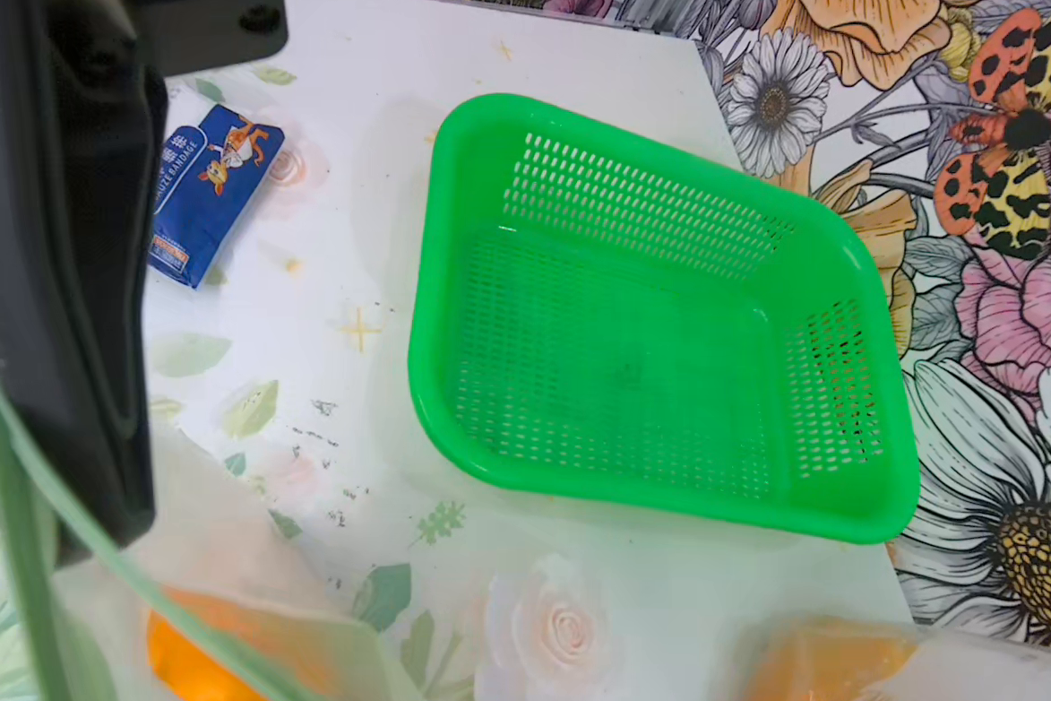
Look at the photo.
**Question:** Determine whether the bright green plastic basket is narrower than 12 cm.
(A) Yes (B) No
**Answer:** (B)

**Question:** Of the blue packet and the bright green plastic basket, which one is farther from the camera?
(A) the blue packet (B) the bright green plastic basket
**Answer:** (B)

**Question:** Measure the straight-line distance from the bright green plastic basket located at x=653, y=340 to the blue packet located at x=217, y=157.
(A) 54.8 cm (B) 34.6 cm
**Answer:** (B)

